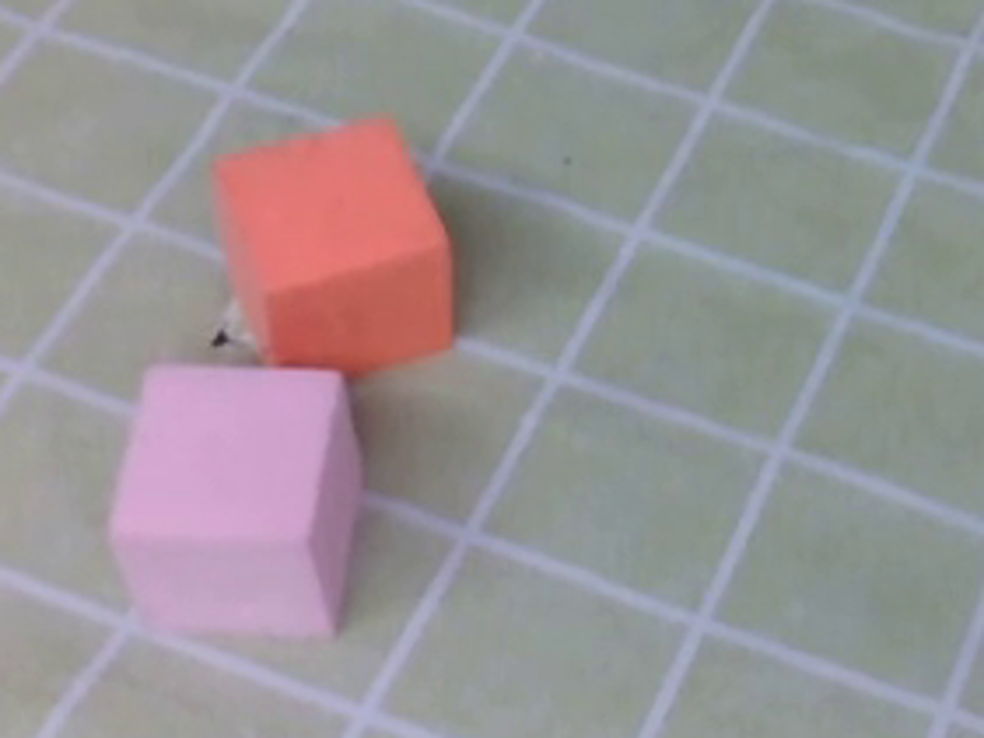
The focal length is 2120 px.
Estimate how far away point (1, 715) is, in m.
0.382
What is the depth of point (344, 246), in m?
0.404
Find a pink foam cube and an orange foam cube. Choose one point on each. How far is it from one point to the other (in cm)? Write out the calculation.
Pink foam cube: at (243, 466), depth ≈ 37.6 cm
Orange foam cube: at (337, 239), depth ≈ 40.4 cm
Difference in the image plane ≈ 4.2 cm
Depth difference = 40.4 − 37.6 = 2.8 cm
Distance = √(difference in the image plane² + depth difference²) = √(4.2² + 2.8²) = 5.0 cm
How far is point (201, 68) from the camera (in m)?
0.474
